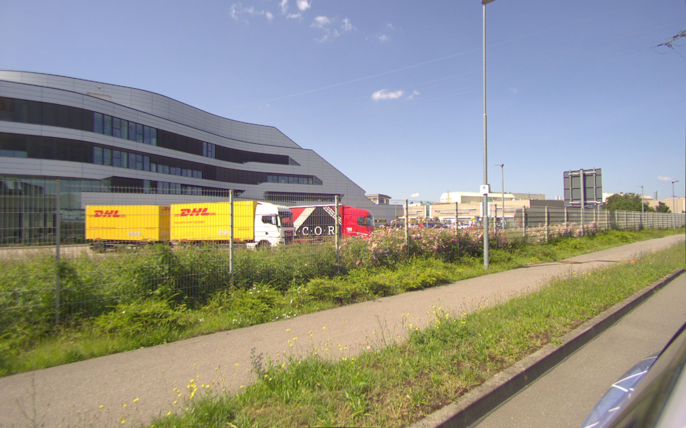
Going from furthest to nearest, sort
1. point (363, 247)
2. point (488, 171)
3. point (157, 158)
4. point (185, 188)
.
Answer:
1. point (185, 188)
2. point (157, 158)
3. point (488, 171)
4. point (363, 247)

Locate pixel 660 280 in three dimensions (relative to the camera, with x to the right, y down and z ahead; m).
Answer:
(6.84, 1.45, 7.53)

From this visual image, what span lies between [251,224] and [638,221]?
29.8m

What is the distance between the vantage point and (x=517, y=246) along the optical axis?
1368 cm

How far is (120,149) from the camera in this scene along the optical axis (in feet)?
165

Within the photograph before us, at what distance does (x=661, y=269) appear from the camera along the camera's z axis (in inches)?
340

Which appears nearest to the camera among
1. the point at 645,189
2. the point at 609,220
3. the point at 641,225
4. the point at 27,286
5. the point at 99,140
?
the point at 27,286

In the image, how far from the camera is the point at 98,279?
236 inches

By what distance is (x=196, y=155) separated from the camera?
63.4m

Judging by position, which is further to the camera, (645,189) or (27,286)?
(645,189)

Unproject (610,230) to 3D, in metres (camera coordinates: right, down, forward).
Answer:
(16.63, 1.24, 21.72)

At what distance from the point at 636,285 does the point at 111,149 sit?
57.4 m

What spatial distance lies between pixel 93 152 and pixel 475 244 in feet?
169

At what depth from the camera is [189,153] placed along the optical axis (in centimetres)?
6177

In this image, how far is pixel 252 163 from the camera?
75613 mm

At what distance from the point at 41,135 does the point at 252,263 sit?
1994 inches

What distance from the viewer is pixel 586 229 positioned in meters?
19.7

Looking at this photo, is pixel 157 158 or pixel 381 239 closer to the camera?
pixel 381 239

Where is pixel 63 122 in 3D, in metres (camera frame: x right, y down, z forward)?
(-34.56, -10.56, 44.58)

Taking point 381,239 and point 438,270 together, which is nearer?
point 438,270

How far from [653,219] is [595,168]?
14297 millimetres

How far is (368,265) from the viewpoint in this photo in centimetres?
851

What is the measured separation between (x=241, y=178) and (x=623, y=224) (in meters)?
63.9
